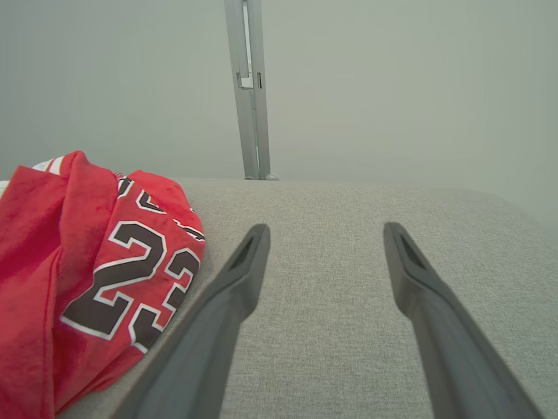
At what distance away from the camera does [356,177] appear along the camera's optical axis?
2.542 ft

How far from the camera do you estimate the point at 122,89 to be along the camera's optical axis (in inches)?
29.82

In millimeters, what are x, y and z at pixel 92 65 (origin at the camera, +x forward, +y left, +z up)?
(742, 454, 352)

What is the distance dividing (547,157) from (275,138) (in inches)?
27.83

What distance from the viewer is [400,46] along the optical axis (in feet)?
1.977

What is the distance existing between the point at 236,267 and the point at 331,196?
347 mm

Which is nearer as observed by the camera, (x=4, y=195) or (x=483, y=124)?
(x=4, y=195)

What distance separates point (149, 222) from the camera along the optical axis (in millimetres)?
238

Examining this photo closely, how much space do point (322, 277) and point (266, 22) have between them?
60.4 cm

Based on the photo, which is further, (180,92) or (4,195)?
(180,92)

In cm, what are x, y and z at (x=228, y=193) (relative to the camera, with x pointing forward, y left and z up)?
(43.9, 7.4, 2.4)

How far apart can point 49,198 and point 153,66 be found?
2.028 ft

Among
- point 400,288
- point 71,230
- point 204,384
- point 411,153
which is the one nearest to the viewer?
point 204,384

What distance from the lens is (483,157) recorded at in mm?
675

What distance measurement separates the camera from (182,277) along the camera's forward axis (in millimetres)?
249

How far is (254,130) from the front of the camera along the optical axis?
757 mm

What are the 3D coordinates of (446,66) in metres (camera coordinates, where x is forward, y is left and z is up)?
(0.601, -0.376, 0.324)

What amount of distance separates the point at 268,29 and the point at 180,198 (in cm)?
49.8

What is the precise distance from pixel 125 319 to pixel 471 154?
0.790 metres

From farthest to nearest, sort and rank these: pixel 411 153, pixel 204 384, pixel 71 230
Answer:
pixel 411 153, pixel 71 230, pixel 204 384

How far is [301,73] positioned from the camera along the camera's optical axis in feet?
2.202

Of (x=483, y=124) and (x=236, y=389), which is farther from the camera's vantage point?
(x=483, y=124)

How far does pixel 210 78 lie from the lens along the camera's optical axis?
27.82 inches
